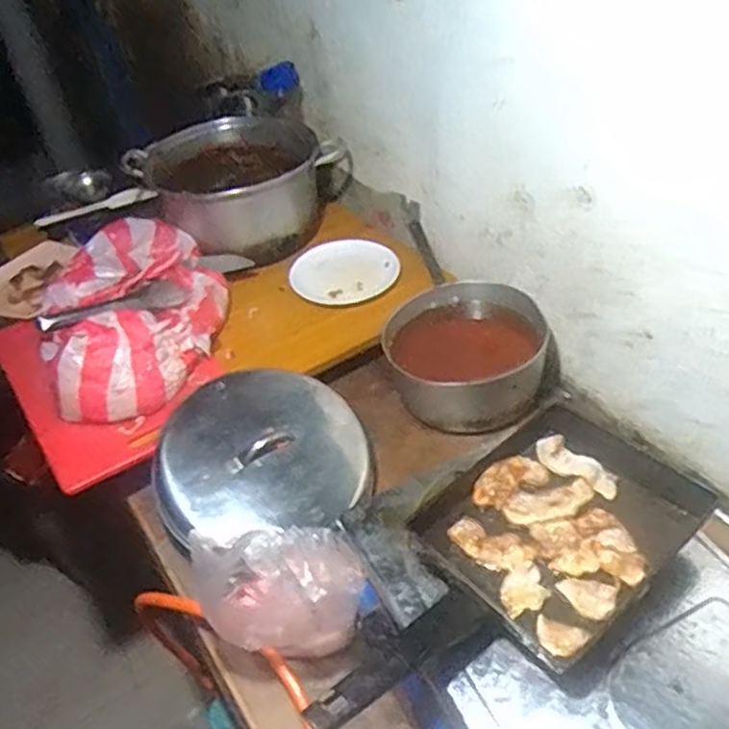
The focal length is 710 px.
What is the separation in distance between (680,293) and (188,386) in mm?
678

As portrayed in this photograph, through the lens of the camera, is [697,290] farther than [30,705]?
No

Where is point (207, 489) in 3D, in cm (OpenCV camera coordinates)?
(-19.8, 15.7, 90.1)

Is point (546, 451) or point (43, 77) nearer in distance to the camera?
point (546, 451)

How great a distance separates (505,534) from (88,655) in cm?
131.2

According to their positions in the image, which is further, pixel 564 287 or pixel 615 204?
pixel 564 287

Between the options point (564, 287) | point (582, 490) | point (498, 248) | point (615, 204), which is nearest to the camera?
point (582, 490)

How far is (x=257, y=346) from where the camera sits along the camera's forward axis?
3.843 feet

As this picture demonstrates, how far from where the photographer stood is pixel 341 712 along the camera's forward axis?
0.591 meters

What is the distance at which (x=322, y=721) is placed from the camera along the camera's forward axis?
58.9cm

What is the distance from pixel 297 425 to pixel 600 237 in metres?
0.463

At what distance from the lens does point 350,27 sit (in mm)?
1154

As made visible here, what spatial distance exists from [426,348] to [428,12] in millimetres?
481

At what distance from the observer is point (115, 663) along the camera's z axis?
5.318ft

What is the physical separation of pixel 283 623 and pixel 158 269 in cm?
63.3

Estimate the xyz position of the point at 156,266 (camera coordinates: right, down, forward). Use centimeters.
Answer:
(-33.4, -15.6, 114.4)

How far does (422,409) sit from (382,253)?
32.0cm

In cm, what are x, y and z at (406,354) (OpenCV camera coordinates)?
(6.7, -1.6, 113.9)

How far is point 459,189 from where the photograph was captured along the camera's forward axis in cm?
110.2

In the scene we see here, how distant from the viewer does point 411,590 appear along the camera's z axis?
750 mm

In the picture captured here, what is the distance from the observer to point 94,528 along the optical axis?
6.380 ft

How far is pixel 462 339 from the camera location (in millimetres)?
1108

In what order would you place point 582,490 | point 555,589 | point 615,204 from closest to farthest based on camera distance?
1. point 555,589
2. point 582,490
3. point 615,204
